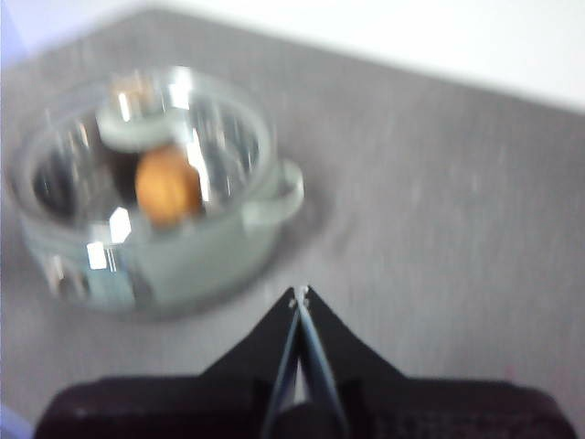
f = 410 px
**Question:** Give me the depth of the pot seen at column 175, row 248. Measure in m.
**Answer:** Approx. 0.323 meters

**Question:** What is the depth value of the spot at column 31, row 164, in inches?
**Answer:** Approx. 14.7 inches

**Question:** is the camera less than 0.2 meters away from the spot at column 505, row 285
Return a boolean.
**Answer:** False

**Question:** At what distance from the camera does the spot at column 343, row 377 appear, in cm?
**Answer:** Approx. 7.8 centimeters

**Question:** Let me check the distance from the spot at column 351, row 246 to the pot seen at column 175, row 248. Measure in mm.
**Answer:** Approx. 222 millimeters

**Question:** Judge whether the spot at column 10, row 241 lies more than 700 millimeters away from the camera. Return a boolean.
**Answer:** False

